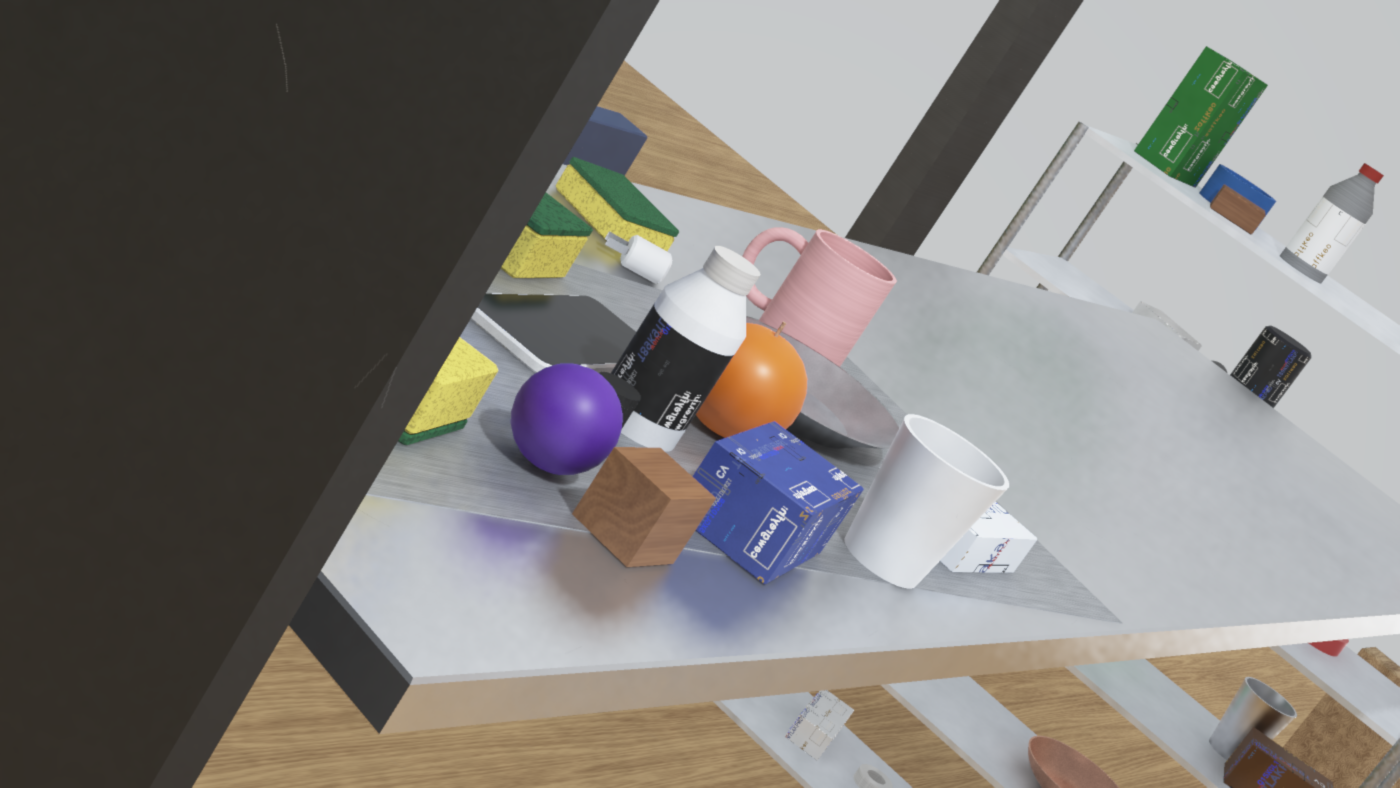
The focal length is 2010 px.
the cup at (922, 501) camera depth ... 114.6 centimeters.
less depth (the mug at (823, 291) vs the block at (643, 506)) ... The block.
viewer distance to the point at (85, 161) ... 72.7 centimeters.
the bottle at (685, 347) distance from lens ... 111.8 centimeters.
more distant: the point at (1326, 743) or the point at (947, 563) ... The point at (1326, 743).
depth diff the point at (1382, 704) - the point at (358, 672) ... 183.7 centimeters.
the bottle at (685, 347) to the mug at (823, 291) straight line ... 32.2 centimeters.
